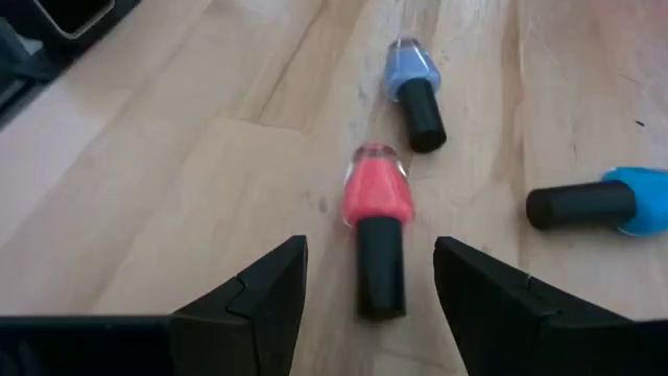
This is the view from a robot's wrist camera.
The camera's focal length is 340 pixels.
[request] Is the gripper pointing at the blue bottle at pixel column 622, row 202 tightly enough, meaning within 4cm?
[reply] no
[request] how far should the hand go to the side and up or down to be in front of the pink nail polish bottle at pixel column 379, row 210
(in cm)
[reply] 0.4 to the right / 0.9 up
[request] Say the depth of the blue bottle at pixel column 622, row 202. (in cm) Number only.
[reply] 11.7
[request] Given the gripper's current pointing direction, how far ahead of the fingertips is the pink nail polish bottle at pixel column 379, row 210 (cm)? Number only.
[reply] 1.0
